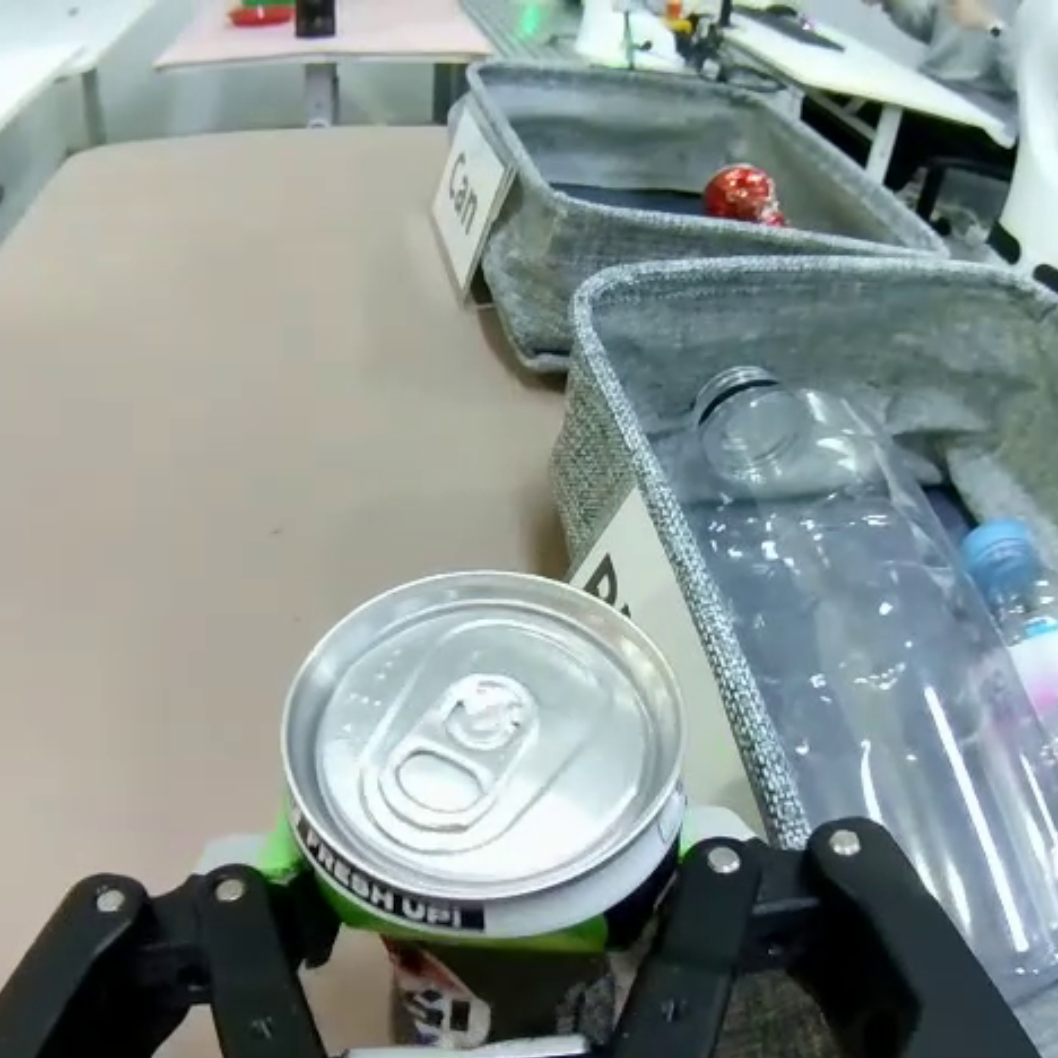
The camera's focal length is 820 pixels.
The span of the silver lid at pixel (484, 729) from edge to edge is 2 inches.
